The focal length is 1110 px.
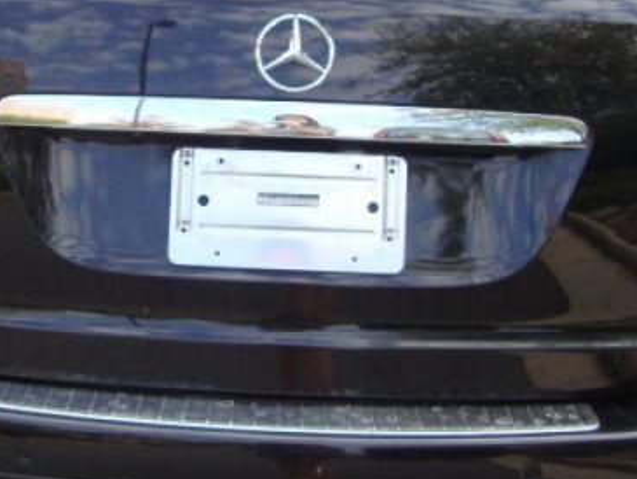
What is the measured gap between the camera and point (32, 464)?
1.73 metres

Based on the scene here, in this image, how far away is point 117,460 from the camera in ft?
5.66

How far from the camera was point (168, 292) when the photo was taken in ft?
5.81

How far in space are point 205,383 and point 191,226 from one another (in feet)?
0.85

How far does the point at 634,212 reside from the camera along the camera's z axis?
6.02ft

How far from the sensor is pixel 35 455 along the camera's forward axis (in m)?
1.73

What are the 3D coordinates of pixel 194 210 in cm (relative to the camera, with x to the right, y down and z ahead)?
(-20, -5, 175)

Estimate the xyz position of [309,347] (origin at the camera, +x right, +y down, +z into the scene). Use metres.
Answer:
(-0.02, 0.17, 1.80)

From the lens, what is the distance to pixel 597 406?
1879 mm

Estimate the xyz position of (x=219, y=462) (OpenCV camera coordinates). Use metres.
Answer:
(-0.15, 0.34, 1.73)

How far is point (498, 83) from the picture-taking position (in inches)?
69.6

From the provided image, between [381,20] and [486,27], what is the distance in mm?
169

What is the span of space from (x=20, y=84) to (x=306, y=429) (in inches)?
27.7

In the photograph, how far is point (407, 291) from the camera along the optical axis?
1797 mm

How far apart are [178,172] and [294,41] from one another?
27cm

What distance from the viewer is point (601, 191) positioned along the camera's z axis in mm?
1817

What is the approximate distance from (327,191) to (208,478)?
48cm

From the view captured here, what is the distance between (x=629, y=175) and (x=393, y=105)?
1.31ft
